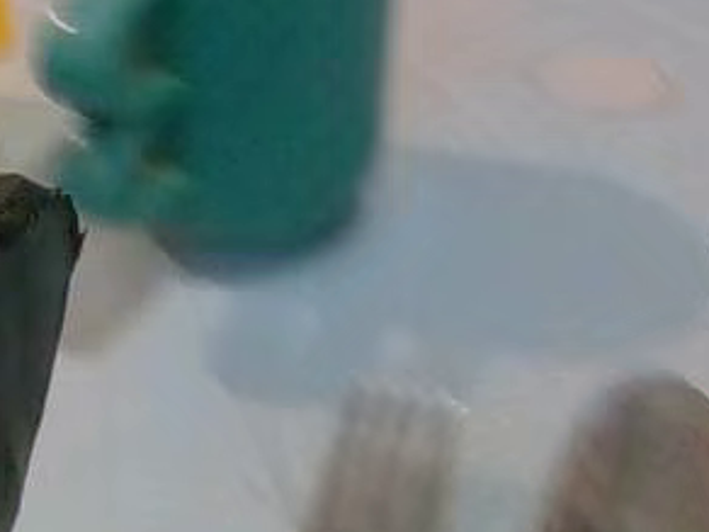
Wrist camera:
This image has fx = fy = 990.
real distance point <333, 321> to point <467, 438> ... 45 millimetres
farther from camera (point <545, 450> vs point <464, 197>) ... Point <464, 197>
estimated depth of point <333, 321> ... 235 millimetres
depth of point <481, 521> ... 189 millimetres
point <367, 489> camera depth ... 183 millimetres
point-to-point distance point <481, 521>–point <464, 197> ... 112 millimetres
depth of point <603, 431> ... 177 millimetres
